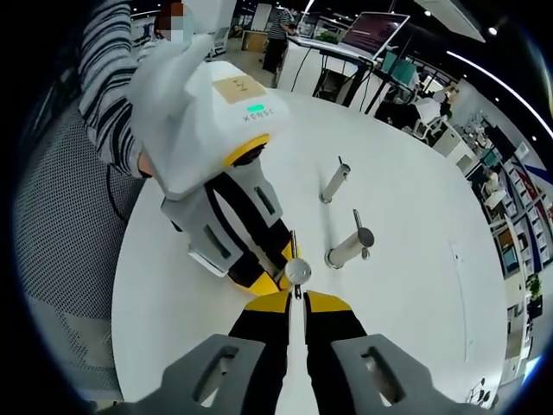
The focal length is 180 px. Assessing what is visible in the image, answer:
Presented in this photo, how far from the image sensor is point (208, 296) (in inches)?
5.90

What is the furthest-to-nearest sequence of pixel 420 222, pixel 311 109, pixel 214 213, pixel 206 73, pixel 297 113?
pixel 311 109, pixel 297 113, pixel 420 222, pixel 214 213, pixel 206 73

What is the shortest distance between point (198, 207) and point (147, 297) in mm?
123

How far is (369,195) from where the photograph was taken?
27.8cm

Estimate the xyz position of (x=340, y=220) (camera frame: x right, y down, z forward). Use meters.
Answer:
(0.071, 0.011, 0.236)

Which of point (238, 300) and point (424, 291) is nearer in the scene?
point (238, 300)

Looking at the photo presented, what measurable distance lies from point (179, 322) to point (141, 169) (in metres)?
0.137

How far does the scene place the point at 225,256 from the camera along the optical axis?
0.386 feet

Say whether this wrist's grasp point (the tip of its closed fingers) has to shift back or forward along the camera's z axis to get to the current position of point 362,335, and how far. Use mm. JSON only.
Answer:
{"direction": "back", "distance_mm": 68}

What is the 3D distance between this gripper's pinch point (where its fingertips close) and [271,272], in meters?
0.055

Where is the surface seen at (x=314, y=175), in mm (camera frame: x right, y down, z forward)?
(41, -53, 269)

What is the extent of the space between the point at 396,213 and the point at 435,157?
515mm

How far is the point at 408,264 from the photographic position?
226 mm

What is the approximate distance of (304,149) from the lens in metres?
0.299

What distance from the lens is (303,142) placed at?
309 mm

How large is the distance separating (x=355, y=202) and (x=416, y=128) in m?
2.343

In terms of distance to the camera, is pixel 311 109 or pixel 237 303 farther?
pixel 311 109

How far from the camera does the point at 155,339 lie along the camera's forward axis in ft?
0.353

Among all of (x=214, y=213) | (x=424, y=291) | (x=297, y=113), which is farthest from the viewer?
(x=297, y=113)

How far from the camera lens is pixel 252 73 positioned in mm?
2360

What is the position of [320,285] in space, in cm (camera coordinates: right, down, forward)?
(3.6, 7.9, 18.3)

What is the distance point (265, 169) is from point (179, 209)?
0.167 meters

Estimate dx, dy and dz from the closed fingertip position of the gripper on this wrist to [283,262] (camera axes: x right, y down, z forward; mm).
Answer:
(-7, -18, 29)

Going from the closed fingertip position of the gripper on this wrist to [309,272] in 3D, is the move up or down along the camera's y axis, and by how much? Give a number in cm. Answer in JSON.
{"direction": "up", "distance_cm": 1.9}

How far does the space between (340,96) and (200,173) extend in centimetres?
249.8

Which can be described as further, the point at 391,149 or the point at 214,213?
the point at 391,149

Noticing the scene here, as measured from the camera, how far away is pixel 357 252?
0.158 metres
